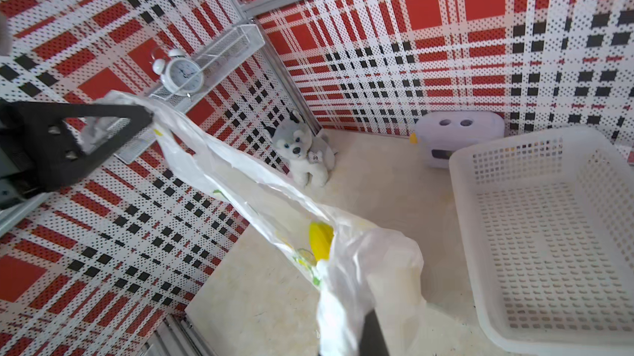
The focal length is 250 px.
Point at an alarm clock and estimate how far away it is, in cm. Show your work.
Location: (181, 71)
Edges: (163, 84), (194, 62)
Size in pixels = sqrt((194 - 163)^2 + (84 - 62)^2) = 38 px
True size ≈ 8.4 cm
Depth = focal length * true size / size in pixels = 250 * 8.4 / 38 = 55.3 cm
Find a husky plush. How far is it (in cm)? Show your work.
Location: (308, 155)
Edges: (285, 118), (325, 182)
Size in pixels = sqrt((325 - 285)^2 + (182 - 118)^2) = 75 px
True size ≈ 22.4 cm
Depth = focal length * true size / size in pixels = 250 * 22.4 / 75 = 74.7 cm
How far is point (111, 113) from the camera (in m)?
0.233
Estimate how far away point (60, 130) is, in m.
0.210
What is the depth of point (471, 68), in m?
0.571
